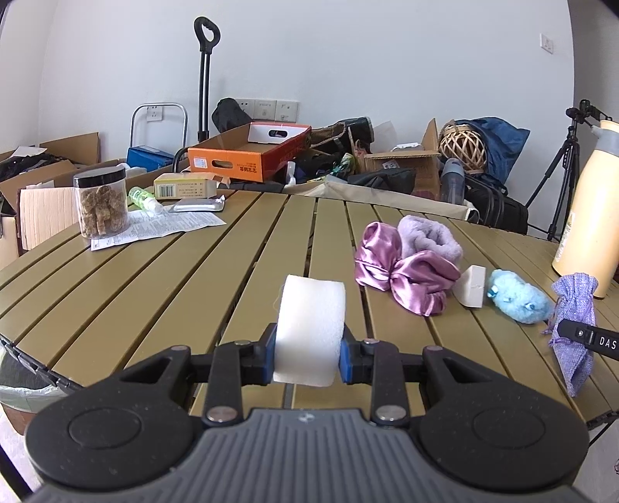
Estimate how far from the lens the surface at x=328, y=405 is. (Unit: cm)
16.4 cm

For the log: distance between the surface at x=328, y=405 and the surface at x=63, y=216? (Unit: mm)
840 mm

